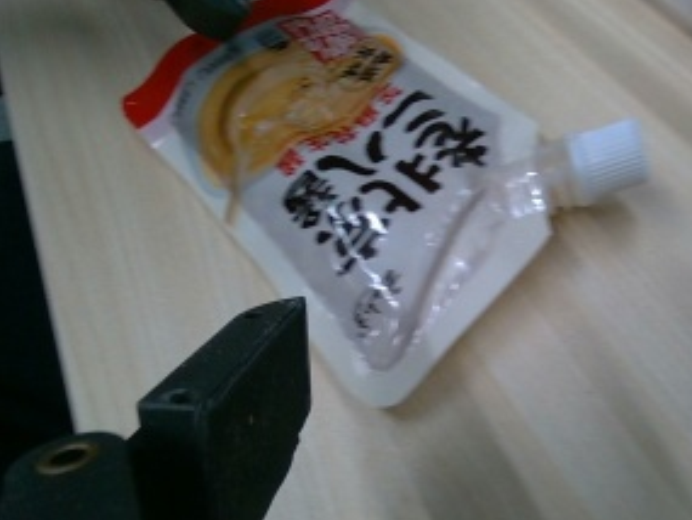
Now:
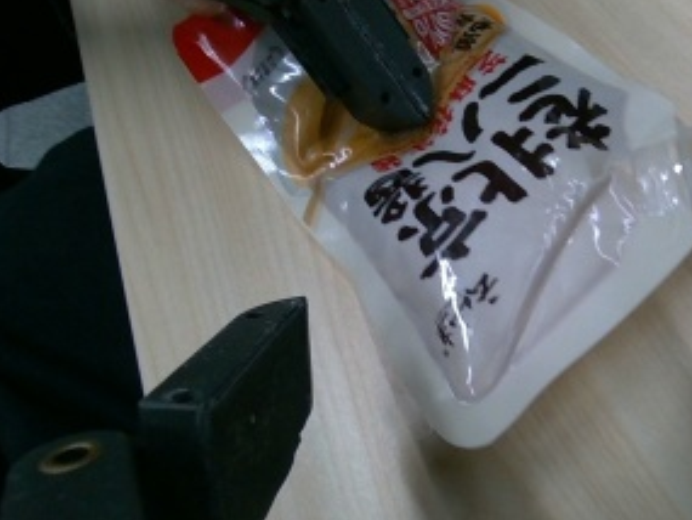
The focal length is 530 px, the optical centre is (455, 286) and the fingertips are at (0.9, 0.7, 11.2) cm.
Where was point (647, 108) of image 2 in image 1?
[516, 127]
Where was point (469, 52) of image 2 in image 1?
[372, 83]
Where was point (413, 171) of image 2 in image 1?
[320, 176]
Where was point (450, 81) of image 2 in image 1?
[354, 107]
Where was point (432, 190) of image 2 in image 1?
[342, 199]
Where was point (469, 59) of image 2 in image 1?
[372, 90]
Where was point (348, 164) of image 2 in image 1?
[260, 164]
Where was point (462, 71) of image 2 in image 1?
[365, 100]
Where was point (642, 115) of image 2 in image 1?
[513, 134]
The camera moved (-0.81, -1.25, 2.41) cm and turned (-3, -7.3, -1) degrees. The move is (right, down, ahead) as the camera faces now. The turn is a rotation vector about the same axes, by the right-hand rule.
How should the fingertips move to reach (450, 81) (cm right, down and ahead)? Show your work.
Same point in image 1: (354, 107)
Lens distortion: small
With the camera's turn undone = (354, 107) rotated by (3, 7.3, 1) degrees = (425, 77)
Parallax in x = 425 - 450 = -25 px
Pixels from centre = 425 - 455 = -30 px
Depth = (focal length * move right - pixels from centre * move ahead) / parallax = (530 * (-0.81) - (-30) * 2.41) / (-25) = (-429.3 - (-72.3)) / (-25) = -357 / (-25) = 14.3 cm
Right of the camera = (x - centre x) * depth / focal length = (450 - 455) * 14.3 / 530 = -0.1 cm
Down from the camera = (y - centre y) * depth / focal length = (81 - 286) * 14.3 / 530 = -5.5 cm
From the fingertips = (right, down, depth) - fingertips = (-0.1, -5.5, 14.3) - (0.9, 0.7, 11.2) = (-1.0, -6.2, 3.1) cm
Is that point where the fingertips would close? no
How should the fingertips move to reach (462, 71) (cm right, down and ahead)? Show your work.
Same point in image 1: (365, 100)
Lens distortion: small
With the camera's turn undone = (365, 100) rotated by (3, 7.3, 1) degrees = (436, 70)
Parallax in x = 436 - 462 = -26 px
Pixels from centre = 436 - 455 = -19 px
Depth = (focal length * move right - pixels from centre * move ahead) / parallax = (530 * (-0.81) - (-19) * 2.41) / (-26) = (-429.3 - (-45.79)) / (-26) = -383.51 / (-26) = 14.8 cm
Right of the camera = (x - centre x) * depth / focal length = (462 - 455) * 14.8 / 530 = 0.2 cm
Down from the camera = (y - centre y) * depth / focal length = (71 - 286) * 14.8 / 530 = -6.0 cm
From the fingertips = (right, down, depth) - fingertips = (0.2, -6.0, 14.8) - (0.9, 0.7, 11.2) = (-0.7, -6.7, 3.6) cm
Is that point where the fingertips would close? no
